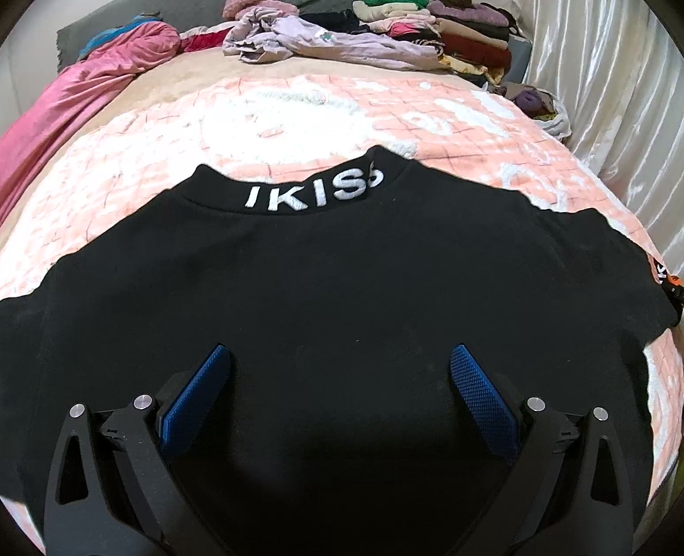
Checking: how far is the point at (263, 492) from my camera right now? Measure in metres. 0.078 metres
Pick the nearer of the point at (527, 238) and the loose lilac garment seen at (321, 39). the point at (527, 238)
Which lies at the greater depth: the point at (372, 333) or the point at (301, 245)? the point at (301, 245)
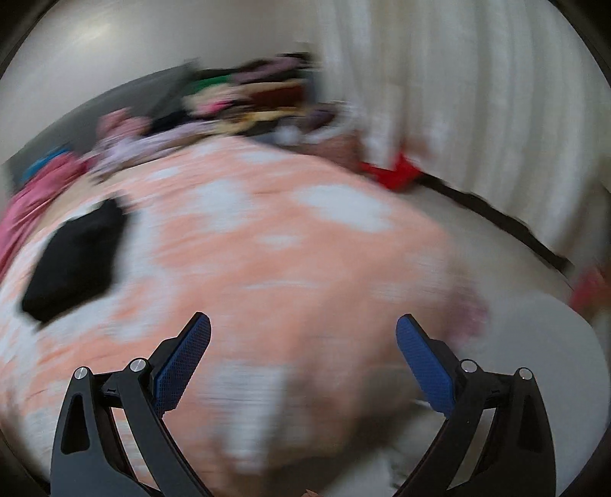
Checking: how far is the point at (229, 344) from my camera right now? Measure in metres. 0.167 metres
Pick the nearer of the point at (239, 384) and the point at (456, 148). the point at (239, 384)
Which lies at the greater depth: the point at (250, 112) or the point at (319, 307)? the point at (250, 112)
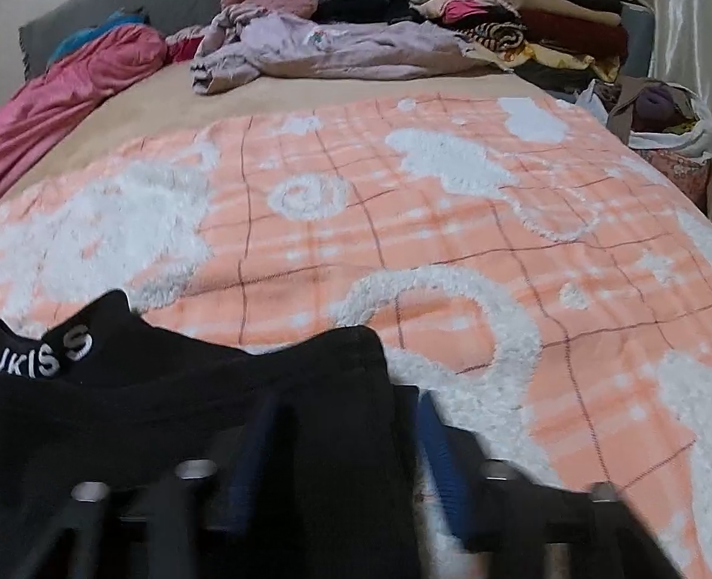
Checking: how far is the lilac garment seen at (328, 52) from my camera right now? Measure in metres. 0.553 metres
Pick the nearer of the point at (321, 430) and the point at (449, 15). the point at (321, 430)
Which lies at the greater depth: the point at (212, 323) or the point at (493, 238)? the point at (493, 238)
